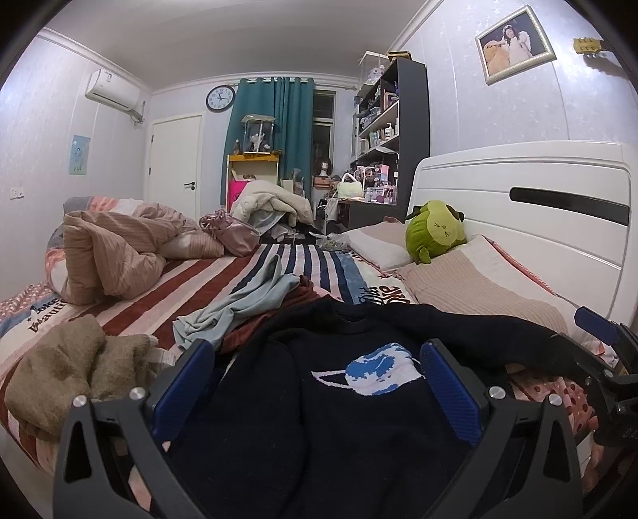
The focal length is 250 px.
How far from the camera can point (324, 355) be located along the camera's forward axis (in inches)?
17.01

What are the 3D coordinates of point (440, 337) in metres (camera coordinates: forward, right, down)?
(0.411, 0.232, 0.129)

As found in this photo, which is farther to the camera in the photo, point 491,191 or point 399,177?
point 399,177

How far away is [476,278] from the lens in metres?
0.654

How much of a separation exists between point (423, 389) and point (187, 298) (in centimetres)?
64.9

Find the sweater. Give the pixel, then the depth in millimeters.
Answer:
[339, 419], 263 millimeters

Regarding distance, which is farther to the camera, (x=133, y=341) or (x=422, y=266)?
(x=422, y=266)

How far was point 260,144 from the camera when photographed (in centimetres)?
264.9

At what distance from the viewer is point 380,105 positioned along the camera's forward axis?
179.5cm

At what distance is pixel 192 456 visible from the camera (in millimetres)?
199

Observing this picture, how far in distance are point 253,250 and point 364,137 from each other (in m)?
2.010

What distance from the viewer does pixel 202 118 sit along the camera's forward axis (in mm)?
2637

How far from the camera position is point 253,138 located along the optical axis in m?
2.627

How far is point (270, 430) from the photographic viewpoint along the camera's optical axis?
0.830ft

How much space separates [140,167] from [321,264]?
11.017 ft

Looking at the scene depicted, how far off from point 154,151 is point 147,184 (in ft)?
1.665

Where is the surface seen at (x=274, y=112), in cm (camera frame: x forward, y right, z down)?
(264.5, -56.4, -202.4)

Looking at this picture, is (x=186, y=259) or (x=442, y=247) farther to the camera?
(x=186, y=259)
